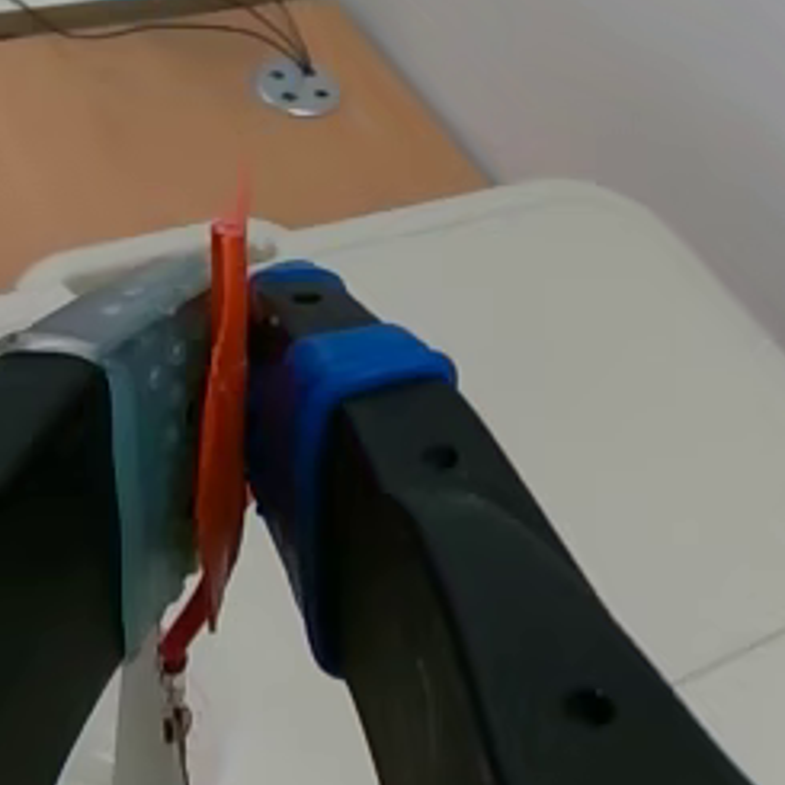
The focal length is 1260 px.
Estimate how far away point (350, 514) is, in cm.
9.8
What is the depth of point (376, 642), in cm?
9.3
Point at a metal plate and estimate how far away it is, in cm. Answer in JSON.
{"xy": [286, 88], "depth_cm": 107.0}
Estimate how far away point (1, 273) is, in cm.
85.6
